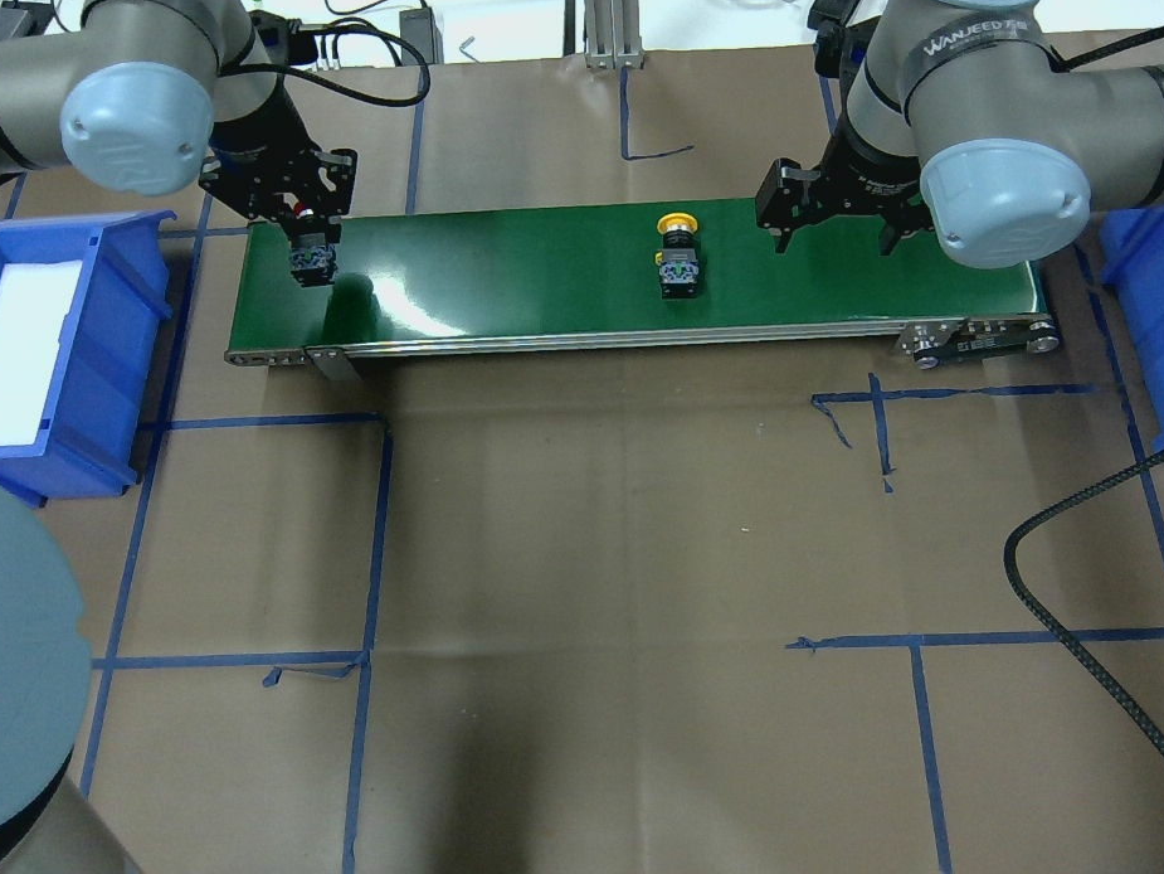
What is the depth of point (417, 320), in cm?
86.2
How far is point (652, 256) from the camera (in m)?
0.871
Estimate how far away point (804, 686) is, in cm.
76.7
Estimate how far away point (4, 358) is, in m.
0.909
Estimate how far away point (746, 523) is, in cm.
82.9
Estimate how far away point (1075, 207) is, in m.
0.442
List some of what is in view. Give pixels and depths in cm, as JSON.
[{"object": "aluminium frame post", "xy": [612, 5], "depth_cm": 98.6}]
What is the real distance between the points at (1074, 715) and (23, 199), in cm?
123.7
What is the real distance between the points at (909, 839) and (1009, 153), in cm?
54.9
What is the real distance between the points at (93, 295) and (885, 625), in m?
0.793
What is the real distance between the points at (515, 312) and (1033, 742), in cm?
59.8
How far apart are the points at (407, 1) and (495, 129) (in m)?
0.353
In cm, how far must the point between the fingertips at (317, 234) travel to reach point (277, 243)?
9.7
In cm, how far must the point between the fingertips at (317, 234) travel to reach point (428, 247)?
11.2
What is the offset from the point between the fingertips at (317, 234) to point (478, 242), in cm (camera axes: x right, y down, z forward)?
14.4, -0.5, 6.2
